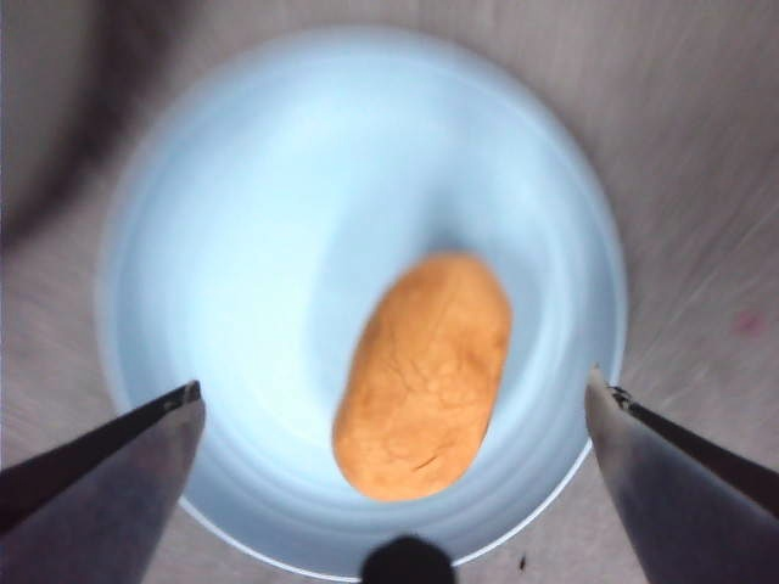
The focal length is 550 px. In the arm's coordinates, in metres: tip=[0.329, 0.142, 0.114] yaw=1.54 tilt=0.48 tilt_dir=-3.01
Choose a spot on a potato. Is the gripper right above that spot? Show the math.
Potato: pixel (415, 413)
Where the gripper would land: (408, 384)
Error right in the image ≈ 0.002 m
Error up in the image ≈ -0.010 m
Image right, in the arm's axes = (cos(yaw), sin(yaw)) = (cos(1.54), sin(1.54)) = (0.031, 1.000)
Image up, in the arm's axes = (-sin(yaw), cos(yaw)) = (-1.000, 0.031)
Move = error right · image right + error up · image up = 0.002 · (0.031, 1.000) + (-0.010) · (-1.000, 0.031) = (0.010, 0.002) m
New position = tip + move = (0.329, 0.142) + (0.010, 0.002) = (0.339, 0.144) m
Distance to move = √(0.010² + 0.002²) = 0.010 m
Lined up (within 0.02 m)? 0.010 < 0.02, so yes
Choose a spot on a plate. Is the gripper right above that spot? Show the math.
Plate: pixel (342, 155)
Where the gripper would land: (408, 384)
Error right in the image ≈ -0.031 m
Error up in the image ≈ 0.091 m
Image right, in the arm's axes = (cos(yaw), sin(yaw)) = (cos(1.54), sin(1.54)) = (0.031, 1.000)
Image up, in the arm's axes = (-sin(yaw), cos(yaw)) = (-1.000, 0.031)
Move = error right · image right + error up · image up = -0.031 · (0.031, 1.000) + 0.091 · (-1.000, 0.031) = (-0.092, -0.028) m
New position = tip + move = (0.329, 0.142) + (-0.092, -0.028) = (0.237, 0.114) m
Distance to move = √((-0.092)² + (-0.028)²) = 0.096 m
Lined up (within 0.02 m)? 0.096 ≥ 0.02, so no
